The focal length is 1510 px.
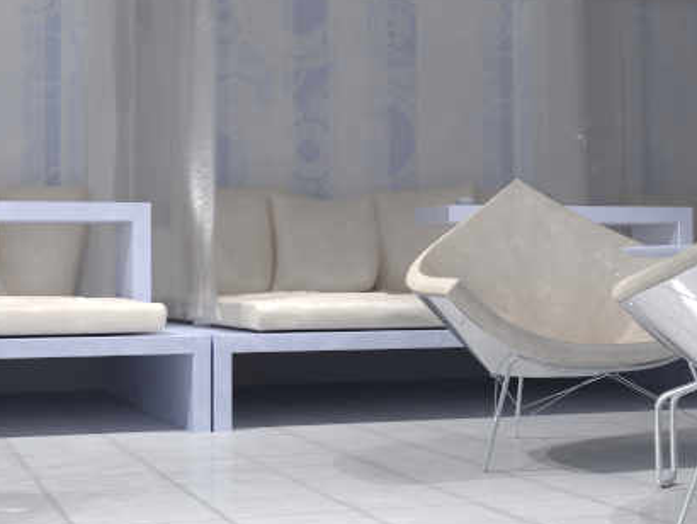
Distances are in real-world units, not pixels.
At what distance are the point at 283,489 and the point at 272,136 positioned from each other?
3.80 m

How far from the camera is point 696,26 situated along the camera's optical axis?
6.21m

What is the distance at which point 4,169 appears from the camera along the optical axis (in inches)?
264

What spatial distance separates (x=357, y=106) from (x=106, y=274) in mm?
1468

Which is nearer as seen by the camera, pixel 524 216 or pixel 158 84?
pixel 524 216

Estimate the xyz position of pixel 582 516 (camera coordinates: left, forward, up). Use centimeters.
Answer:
(-46, 299, -50)

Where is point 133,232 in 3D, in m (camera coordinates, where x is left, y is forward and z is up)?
(0.77, 5.45, 0.11)

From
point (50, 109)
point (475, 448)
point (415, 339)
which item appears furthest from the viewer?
point (50, 109)

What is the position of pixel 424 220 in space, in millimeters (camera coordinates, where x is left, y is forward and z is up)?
(-307, 6084, 169)

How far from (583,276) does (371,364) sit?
2.82 m

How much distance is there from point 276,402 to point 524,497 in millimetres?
2649

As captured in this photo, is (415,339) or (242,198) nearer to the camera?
(415,339)

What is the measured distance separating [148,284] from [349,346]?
3.19ft

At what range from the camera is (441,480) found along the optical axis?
3.54 metres

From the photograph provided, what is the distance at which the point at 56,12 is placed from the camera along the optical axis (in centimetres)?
678

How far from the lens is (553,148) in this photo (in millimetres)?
7267

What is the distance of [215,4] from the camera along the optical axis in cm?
484

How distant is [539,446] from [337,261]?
259cm

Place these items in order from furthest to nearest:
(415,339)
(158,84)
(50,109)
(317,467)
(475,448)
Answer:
(50,109)
(158,84)
(415,339)
(475,448)
(317,467)

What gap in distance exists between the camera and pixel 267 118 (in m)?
7.06

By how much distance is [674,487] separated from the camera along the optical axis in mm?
3370

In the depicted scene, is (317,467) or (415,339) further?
(415,339)

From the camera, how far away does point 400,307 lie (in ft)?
16.0
